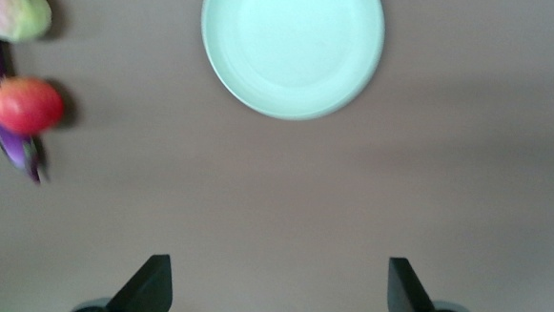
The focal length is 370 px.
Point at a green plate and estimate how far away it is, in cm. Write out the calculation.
Position in the image: (293, 14)
Edge pixels: (202, 25), (383, 25)
Apparent span = 383 - 202 = 181 px
Physical span ≈ 22.8 cm
Distance from the camera = focal length × physical span / apparent span = 370 × 22.8 / 181 = 46.6 cm
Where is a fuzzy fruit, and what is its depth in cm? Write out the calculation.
Position in the image: (30, 103)
Edge pixels: (31, 77), (31, 135)
Apparent span = 135 - 77 = 58 px
Physical span ≈ 7.9 cm
Distance from the camera = focal length × physical span / apparent span = 370 × 7.9 / 58 = 50.4 cm
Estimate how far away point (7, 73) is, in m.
0.539
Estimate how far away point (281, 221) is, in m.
0.573
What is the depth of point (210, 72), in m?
0.512
